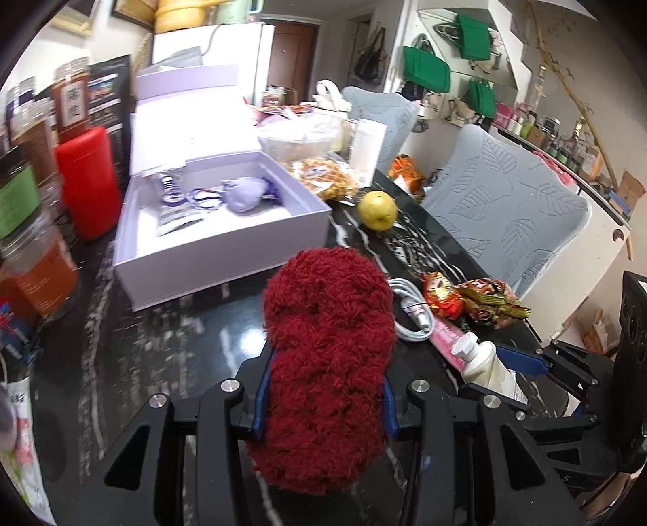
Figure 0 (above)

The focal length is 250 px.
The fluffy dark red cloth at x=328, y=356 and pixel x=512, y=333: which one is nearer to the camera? The fluffy dark red cloth at x=328, y=356
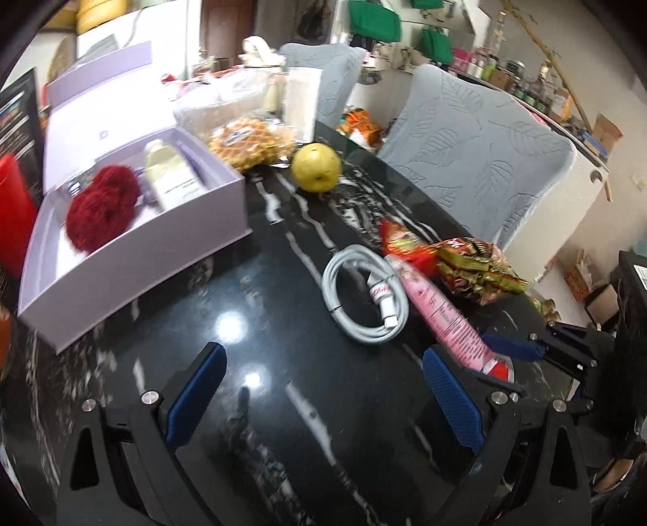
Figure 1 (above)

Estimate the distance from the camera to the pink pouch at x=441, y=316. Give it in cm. 15.9cm
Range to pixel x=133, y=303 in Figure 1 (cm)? 15.8cm
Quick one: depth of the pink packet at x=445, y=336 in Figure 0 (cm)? 21.7cm
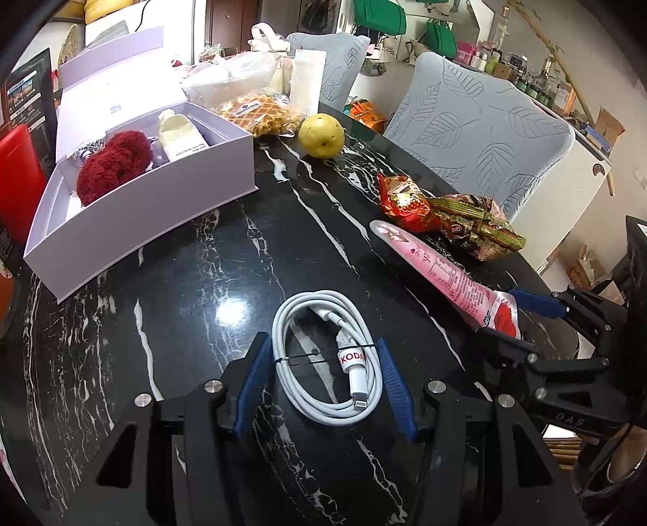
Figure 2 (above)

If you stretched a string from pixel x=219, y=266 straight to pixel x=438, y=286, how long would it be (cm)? 15.2cm
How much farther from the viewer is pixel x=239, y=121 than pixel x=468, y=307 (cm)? 10.9cm
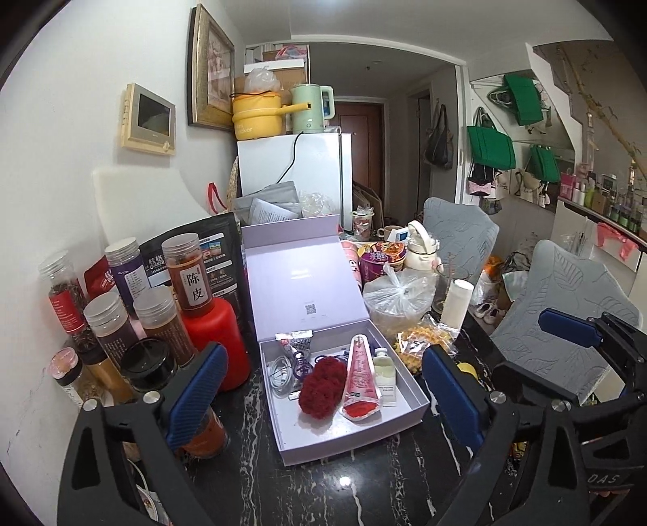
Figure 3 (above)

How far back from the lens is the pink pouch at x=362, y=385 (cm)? 36.8cm
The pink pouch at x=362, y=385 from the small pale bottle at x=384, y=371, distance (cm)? 4.8cm
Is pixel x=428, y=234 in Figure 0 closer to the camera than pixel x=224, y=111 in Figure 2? Nope
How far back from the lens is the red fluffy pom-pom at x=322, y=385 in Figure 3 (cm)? 34.4cm
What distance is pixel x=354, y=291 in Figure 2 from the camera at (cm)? 16.7cm
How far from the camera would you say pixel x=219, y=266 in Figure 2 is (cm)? 16.5cm
